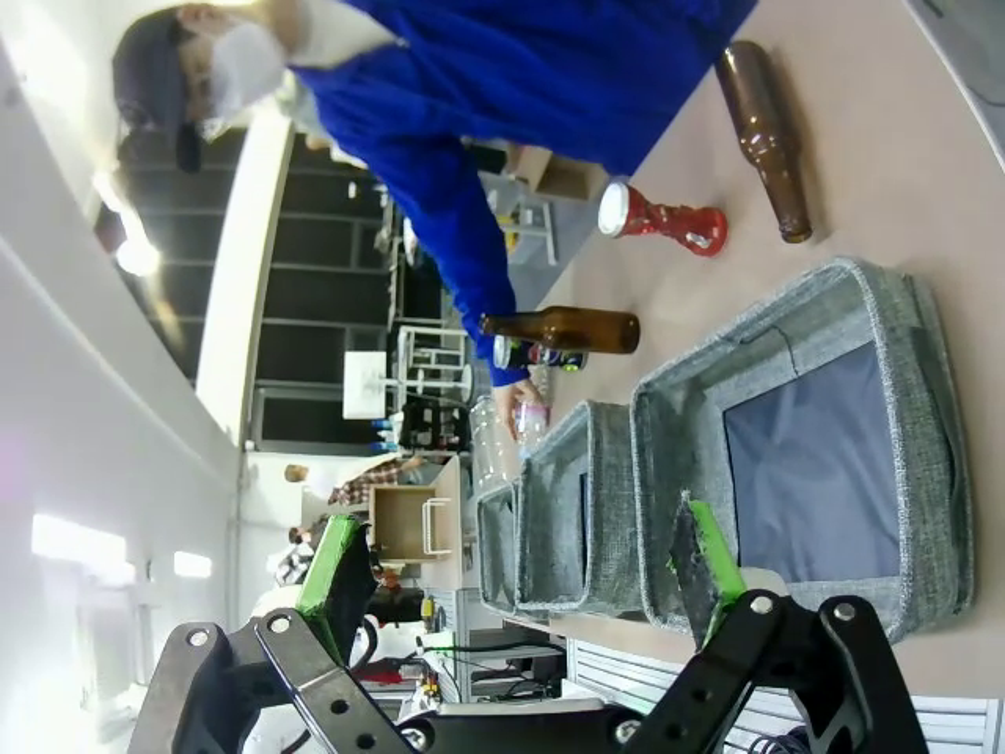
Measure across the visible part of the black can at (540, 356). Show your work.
Physical size ~ 14.3 cm
Endpoints: (493, 350), (585, 362)
Size in pixels = sqrt((585 - 493)**2 + (362 - 350)**2) = 93 px
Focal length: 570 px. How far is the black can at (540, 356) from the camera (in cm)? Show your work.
Depth = focal length * physical size / size in pixels = 570 * 14.3 / 93 = 87.6 cm
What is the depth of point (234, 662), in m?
0.094
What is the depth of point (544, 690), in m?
2.291
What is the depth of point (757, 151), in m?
0.404
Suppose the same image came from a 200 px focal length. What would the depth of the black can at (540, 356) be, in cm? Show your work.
Depth = focal length * physical size / size in pixels = 200 * 14.3 / 93 = 30.8 cm
